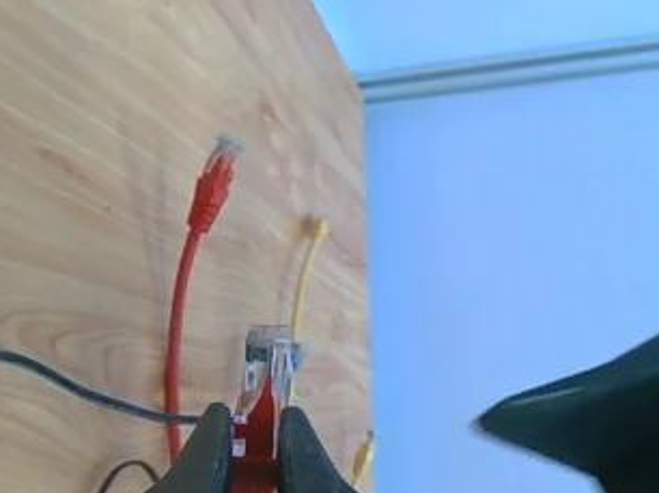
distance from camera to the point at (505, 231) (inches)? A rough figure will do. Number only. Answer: 37
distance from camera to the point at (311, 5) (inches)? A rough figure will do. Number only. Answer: 29
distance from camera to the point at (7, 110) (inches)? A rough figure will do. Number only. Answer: 11
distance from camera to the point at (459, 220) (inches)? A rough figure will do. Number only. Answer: 38
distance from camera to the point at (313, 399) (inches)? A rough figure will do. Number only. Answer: 25
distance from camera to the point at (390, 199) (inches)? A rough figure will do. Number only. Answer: 38
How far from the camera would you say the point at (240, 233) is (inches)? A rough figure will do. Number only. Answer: 20
